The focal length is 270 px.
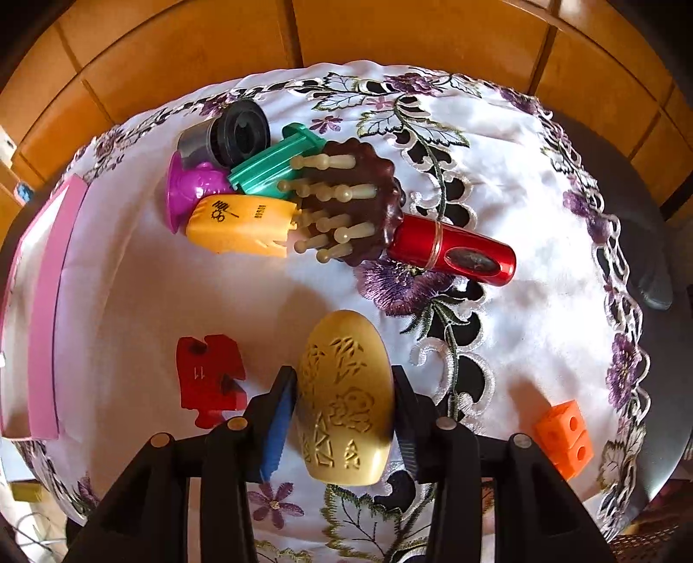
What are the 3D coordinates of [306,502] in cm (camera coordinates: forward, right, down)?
(9.8, -1.6, 9.3)

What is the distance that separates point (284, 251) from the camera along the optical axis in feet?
0.452

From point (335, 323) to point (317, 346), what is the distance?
1.2 cm

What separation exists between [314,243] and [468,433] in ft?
0.326

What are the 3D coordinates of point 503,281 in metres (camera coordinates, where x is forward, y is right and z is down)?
(0.120, 0.084, -0.011)

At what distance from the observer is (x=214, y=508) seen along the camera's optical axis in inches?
1.66

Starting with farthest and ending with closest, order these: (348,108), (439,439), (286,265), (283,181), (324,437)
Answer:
(348,108) > (286,265) > (283,181) > (324,437) > (439,439)

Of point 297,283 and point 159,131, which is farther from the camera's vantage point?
point 159,131

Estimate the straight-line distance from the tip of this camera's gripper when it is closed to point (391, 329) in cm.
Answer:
3.3

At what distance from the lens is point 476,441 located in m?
0.065

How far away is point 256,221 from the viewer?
0.399 feet

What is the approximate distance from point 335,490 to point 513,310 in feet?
0.426

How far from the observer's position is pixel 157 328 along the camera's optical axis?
132 millimetres

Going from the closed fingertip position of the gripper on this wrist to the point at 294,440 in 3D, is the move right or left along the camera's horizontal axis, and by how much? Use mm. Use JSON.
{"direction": "left", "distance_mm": 22}

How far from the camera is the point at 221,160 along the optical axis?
0.140 metres

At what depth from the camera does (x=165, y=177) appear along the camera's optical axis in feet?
0.567

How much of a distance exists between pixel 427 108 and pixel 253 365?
25.1 centimetres

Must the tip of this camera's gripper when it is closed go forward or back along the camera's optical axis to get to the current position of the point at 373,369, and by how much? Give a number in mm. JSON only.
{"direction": "back", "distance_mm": 32}

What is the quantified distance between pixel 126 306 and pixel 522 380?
245mm

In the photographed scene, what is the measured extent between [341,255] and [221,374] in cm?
7.8

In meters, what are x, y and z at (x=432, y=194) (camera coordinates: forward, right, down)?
(0.155, 0.060, -0.070)

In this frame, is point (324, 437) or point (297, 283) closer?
point (324, 437)

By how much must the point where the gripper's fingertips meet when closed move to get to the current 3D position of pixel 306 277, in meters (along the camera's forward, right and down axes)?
(0.010, -0.019, -0.050)

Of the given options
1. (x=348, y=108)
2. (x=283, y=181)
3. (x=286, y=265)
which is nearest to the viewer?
(x=283, y=181)

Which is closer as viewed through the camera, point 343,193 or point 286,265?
point 343,193

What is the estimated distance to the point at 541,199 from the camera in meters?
0.151

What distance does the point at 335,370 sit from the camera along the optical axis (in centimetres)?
9.7
